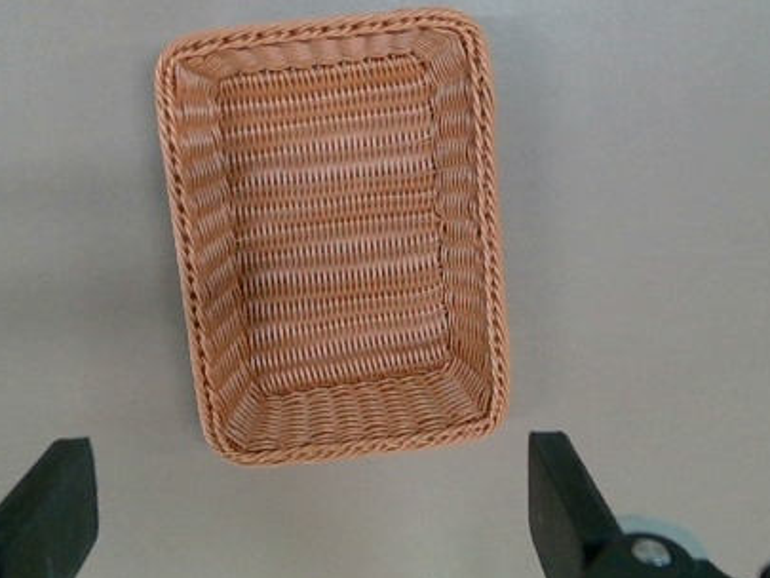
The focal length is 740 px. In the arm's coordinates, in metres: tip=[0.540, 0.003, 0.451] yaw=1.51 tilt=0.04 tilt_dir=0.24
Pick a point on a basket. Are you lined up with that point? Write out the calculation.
Basket: at (329, 162)
Where the gripper would land: (337, 171)
Offset right in the image ≈ -0.006 m
Offset up in the image ≈ 0.008 m
Image right, in the arm's axes = (cos(yaw), sin(yaw)) = (cos(1.51), sin(1.51)) = (0.061, 0.998)
Image up, in the arm's axes = (-sin(yaw), cos(yaw)) = (-0.998, 0.061)
Move = offset right * image right + offset up * image up = -0.006 * (0.061, 0.998) + 0.008 * (-0.998, 0.061) = (-0.008, -0.006) m
Target = tip + move = (0.540, 0.003) + (-0.008, -0.006) = (0.532, -0.003) m
Distance to move = sqrt((-0.008)^2 + (-0.006)^2) = 0.010 m
Lined up (within 0.02 m)? 0.010 < 0.02, so yes
